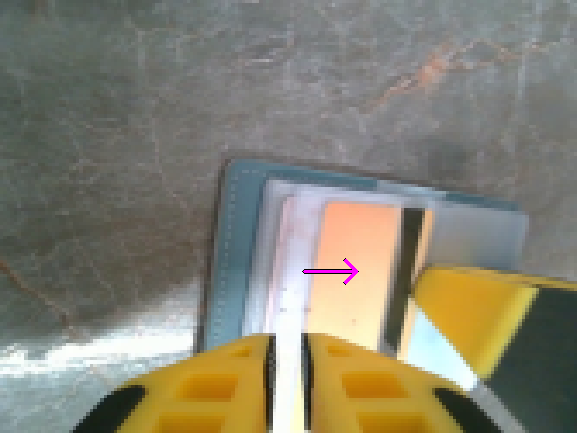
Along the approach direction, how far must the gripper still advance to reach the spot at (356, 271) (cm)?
4.0
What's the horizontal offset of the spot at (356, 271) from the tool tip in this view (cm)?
2.5 right
